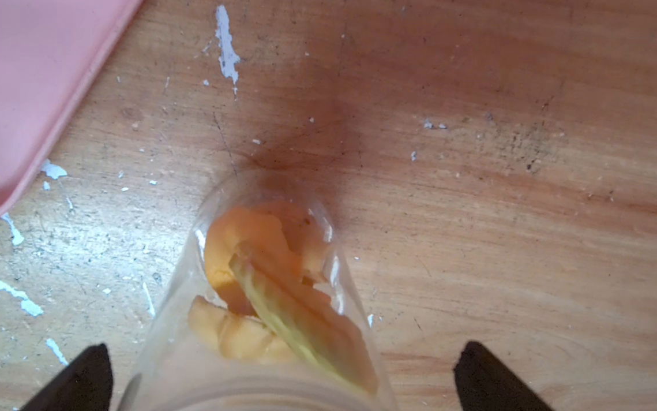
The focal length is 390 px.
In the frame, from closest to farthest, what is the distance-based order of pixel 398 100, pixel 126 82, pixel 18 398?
pixel 126 82
pixel 398 100
pixel 18 398

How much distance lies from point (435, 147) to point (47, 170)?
16.9cm

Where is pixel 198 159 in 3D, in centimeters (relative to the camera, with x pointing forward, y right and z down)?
(16.1, -5.6, -1.9)

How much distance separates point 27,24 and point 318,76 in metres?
0.115

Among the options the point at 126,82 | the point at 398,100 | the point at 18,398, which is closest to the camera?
the point at 126,82

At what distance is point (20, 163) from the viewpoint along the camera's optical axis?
0.149m

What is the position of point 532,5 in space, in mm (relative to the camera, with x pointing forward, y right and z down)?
(161, 83, -77)

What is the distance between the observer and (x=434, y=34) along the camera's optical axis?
158 millimetres

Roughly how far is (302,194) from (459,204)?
2.86 inches

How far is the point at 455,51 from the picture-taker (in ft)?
0.532

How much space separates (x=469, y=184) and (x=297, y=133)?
8.2cm

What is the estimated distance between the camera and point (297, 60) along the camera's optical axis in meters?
0.153

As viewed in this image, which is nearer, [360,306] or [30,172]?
[30,172]

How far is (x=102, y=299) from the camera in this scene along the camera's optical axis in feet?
0.582

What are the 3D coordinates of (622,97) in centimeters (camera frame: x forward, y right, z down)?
(18.1, 12.8, -4.5)

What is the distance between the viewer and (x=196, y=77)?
149 mm

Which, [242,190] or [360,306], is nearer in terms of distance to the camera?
[242,190]

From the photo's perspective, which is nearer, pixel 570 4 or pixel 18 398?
pixel 570 4

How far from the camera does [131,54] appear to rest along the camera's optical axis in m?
0.142

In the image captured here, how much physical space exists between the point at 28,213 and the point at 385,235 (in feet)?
0.523

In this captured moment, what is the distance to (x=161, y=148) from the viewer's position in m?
0.157

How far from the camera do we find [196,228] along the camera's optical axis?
169mm

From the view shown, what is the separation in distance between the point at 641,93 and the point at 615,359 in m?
0.129
